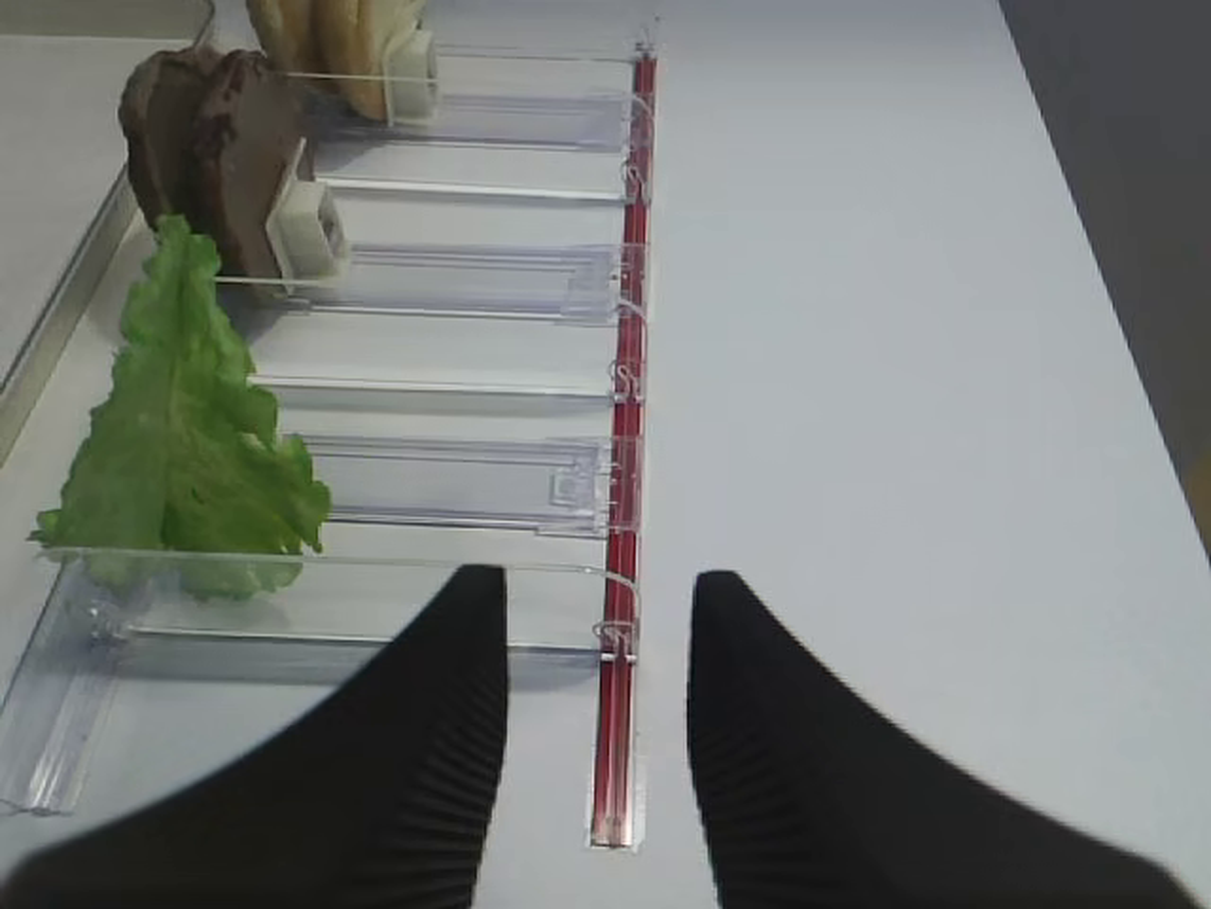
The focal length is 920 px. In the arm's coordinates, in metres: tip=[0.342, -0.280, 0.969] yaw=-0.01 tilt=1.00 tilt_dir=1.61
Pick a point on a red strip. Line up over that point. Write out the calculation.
Red strip: at (615, 728)
Spot straight below the gripper: (650, 866)
Gap right in the image ≈ -0.009 m
Gap up in the image ≈ 0.038 m
Image right, in the arm's axes = (cos(yaw), sin(yaw)) = (cos(-0.01), sin(-0.01)) = (1.000, -0.010)
Image up, in the arm's axes = (-sin(yaw), cos(yaw)) = (0.010, 1.000)
Move = gap right × image right + gap up × image up = -0.009 × (1.000, -0.010) + 0.038 × (0.010, 1.000) = (-0.009, 0.038) m
New position = tip + move = (0.342, -0.280) + (-0.009, 0.038) = (0.333, -0.242) m
Distance to move = √((-0.009)² + 0.038²) = 0.039 m
Already lined up (within 0.02 m)? 0.039 ≥ 0.02, so no
